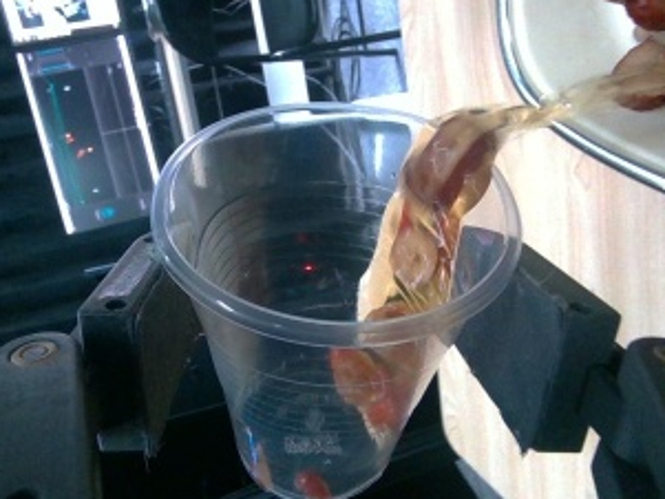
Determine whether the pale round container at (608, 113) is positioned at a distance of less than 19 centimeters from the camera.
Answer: yes
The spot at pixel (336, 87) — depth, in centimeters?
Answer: roughly 211.5 centimeters
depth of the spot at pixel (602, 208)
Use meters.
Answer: roughly 0.293 meters
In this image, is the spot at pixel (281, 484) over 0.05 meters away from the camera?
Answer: yes
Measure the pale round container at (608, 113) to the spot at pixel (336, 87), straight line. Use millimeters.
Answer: roughly 2092 millimeters
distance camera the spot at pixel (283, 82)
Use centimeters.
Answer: roughly 175.2 centimeters
